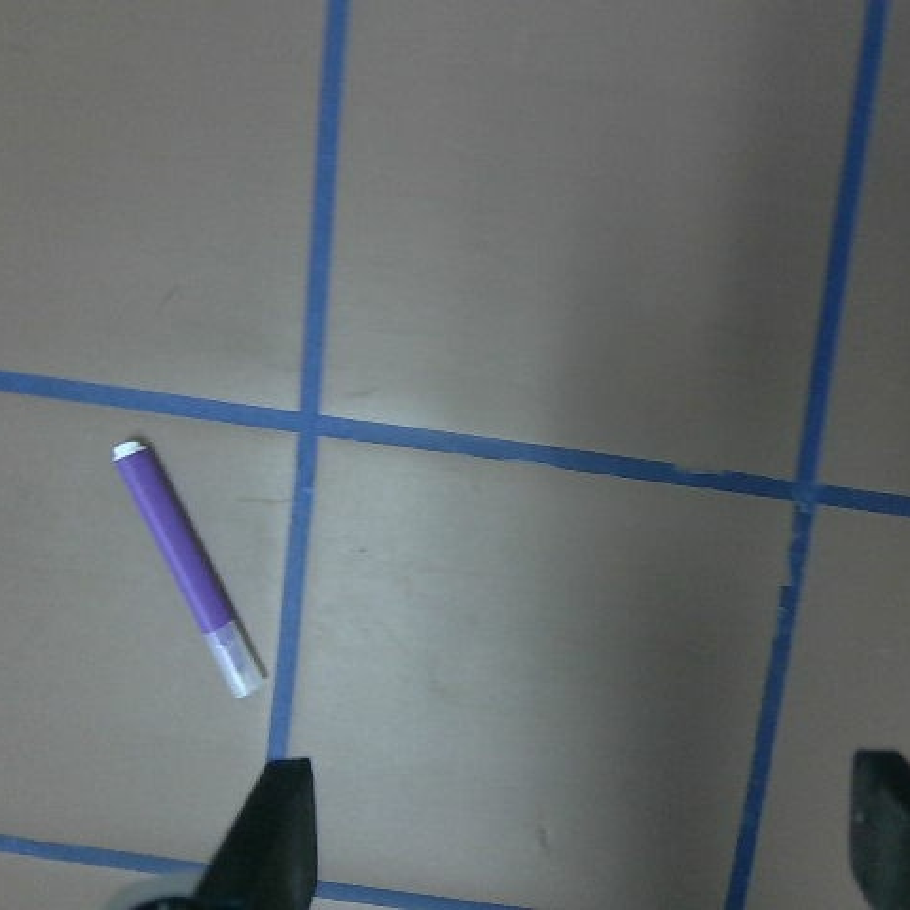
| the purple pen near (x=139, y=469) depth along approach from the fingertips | 26.0 cm |
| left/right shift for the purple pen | Left 19.0 cm |
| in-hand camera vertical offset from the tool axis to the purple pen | Up 2.3 cm |
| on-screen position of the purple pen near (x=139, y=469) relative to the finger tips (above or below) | Above |
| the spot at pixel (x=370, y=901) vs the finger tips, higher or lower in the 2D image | Lower |
